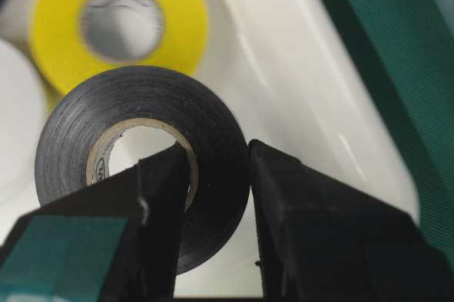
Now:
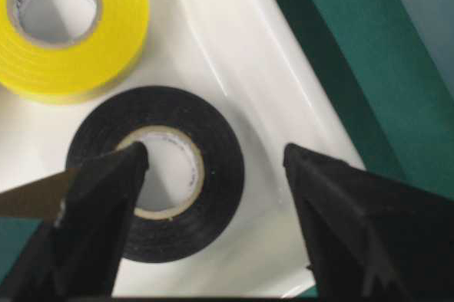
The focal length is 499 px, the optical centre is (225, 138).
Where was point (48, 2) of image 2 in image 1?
[114, 21]
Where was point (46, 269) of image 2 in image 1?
on the gripper
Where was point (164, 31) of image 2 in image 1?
[218, 53]
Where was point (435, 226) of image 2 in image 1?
on the gripper
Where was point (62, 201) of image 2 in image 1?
on the gripper
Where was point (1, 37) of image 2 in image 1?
[71, 52]
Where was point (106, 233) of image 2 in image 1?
on the gripper
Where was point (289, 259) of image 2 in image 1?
hidden
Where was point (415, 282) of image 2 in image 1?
on the gripper
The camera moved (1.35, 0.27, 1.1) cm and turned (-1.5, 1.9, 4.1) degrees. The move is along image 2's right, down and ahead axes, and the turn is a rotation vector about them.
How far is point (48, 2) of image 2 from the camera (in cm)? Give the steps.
In image 1: (114, 21)
Lens distortion: small
With the camera's turn undone = (114, 21) rotated by (1.5, -1.9, -4.1) degrees = (87, 15)
Parallax in x = 87 - 48 = 39 px
Pixels from centre = 87 - 225 = -138 px
Depth = (focal length * move right - pixels from centre * move ahead) / parallax = (499 * 1.35 - (-138) * 1.1) / 39 = (673.65 - (-151.8)) / 39 = 825.45 / 39 = 21.2 cm
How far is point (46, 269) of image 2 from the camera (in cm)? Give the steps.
In image 1: it moves with the camera, so can't triangulate
Depth by eye ≈ 8.4 cm
